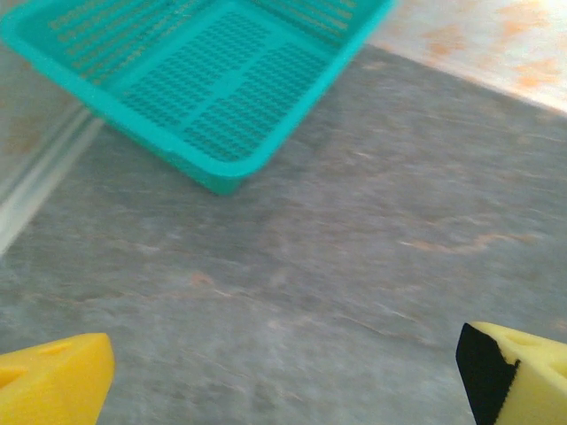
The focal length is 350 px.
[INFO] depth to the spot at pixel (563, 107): 52.8 centimetres
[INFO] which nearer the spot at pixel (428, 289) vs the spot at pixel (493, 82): the spot at pixel (428, 289)
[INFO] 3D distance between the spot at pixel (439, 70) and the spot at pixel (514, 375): 56.1 centimetres
